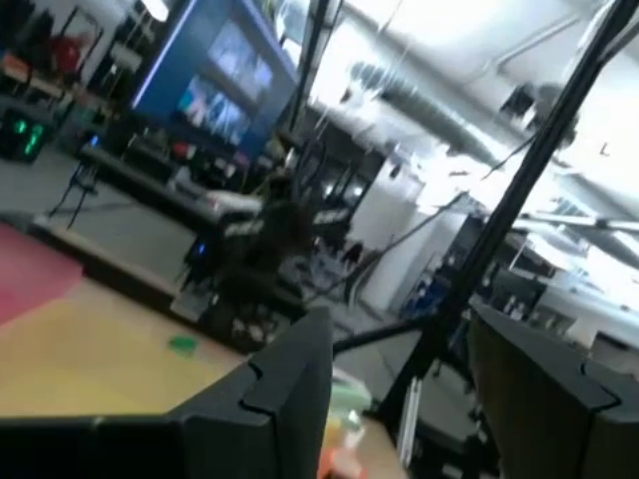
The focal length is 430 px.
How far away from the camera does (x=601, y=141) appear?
371.8 cm

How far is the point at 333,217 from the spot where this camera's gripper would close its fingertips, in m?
0.536

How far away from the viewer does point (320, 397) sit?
8.6cm

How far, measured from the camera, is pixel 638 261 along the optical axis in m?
4.387

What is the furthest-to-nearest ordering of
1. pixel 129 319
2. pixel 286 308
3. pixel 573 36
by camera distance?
pixel 573 36 → pixel 286 308 → pixel 129 319

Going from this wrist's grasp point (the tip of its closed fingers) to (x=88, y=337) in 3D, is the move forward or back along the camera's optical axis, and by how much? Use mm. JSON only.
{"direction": "forward", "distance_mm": 354}

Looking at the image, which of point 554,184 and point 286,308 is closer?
point 286,308

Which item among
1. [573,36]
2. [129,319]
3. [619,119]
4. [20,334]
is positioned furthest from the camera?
[619,119]

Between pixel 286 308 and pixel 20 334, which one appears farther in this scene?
pixel 286 308

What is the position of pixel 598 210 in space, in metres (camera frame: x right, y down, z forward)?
(2.945, -0.303, 4.289)

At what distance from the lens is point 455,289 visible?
2.564ft

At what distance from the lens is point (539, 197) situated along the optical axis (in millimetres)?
4710

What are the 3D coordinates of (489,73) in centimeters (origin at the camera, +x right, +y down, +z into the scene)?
(150.5, -146.7, 370.0)

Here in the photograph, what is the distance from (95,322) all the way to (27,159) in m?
4.639

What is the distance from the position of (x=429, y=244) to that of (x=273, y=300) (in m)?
4.137

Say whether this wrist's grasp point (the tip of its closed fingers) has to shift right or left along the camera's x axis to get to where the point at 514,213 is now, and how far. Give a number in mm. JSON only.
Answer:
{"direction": "right", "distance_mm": 342}

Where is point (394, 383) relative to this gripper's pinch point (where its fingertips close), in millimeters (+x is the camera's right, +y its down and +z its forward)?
(123, 252, 693)

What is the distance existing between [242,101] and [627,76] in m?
2.998

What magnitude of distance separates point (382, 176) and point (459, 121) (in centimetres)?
105.0

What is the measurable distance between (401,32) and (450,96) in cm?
78.7

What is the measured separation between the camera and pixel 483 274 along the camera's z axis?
0.783 m

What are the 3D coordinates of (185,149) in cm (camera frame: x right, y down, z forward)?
(-36.4, -24.7, 122.5)

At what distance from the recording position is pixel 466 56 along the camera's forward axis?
362.2cm

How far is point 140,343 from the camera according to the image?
0.470m

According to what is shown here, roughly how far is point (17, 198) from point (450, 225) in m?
4.047

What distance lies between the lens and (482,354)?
9.2cm
